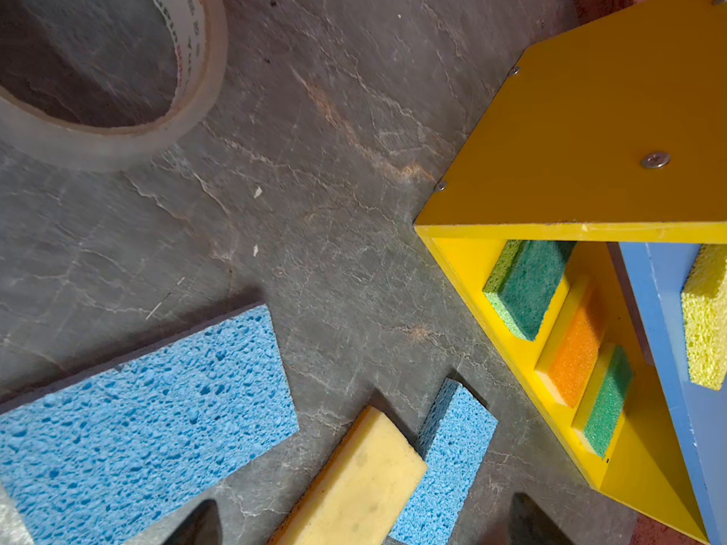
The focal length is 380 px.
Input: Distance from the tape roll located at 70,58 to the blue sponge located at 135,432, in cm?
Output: Approximately 14.9 cm
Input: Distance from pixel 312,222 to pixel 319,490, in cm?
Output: Approximately 15.6 cm
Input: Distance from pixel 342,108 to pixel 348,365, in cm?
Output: Approximately 15.3 cm
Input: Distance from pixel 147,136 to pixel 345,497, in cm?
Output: Approximately 21.5 cm
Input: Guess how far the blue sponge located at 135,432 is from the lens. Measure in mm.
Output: Approximately 171 mm
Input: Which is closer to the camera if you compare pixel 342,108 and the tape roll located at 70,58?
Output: The tape roll located at 70,58
